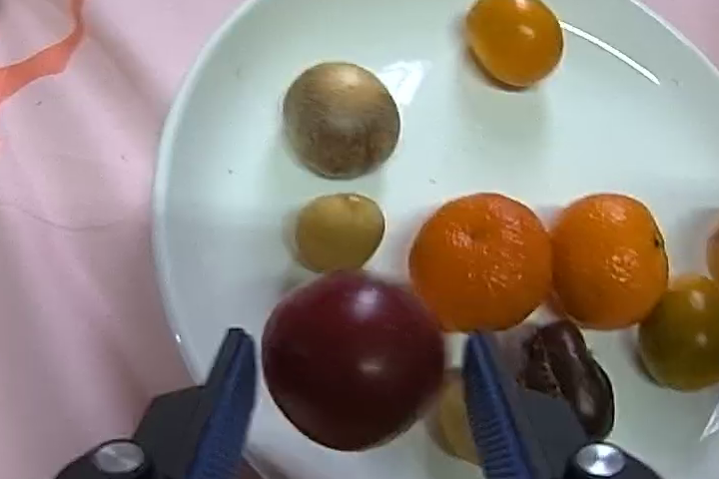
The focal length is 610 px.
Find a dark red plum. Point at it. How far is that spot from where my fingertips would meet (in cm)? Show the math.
Where the fingertips would meet: at (355, 347), depth ~ 13.1 cm
Dark red plum: at (355, 359), depth ~ 10.4 cm
Ahead = object depth - fingertip depth = 10.4 - 13.1 = -2.7 cm
Right of the fingertips ~ 0.0 cm
Down from the fingertips ~ -0.5 cm
Total distance = sqrt(ahead**2 + right**2 + down**2) = sqrt((-2.7)**2 + 0.0**2 + (-0.5)**2) = 2.7 cm
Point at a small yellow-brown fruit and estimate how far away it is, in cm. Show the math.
Location: (340, 233)
Opposite edges: (290, 234), (383, 234)
Size in pixels = 383 - 290 = 93 px
Actual size ~ 2.9 cm
Depth = focal length * actual size / size in pixels = 610 * 2.9 / 93 = 19.0 cm
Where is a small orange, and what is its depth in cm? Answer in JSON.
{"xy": [514, 40], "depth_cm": 23.3}
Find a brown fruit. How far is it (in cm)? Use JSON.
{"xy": [340, 120], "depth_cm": 20.1}
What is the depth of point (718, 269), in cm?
20.4
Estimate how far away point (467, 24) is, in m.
0.24
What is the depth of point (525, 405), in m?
0.09
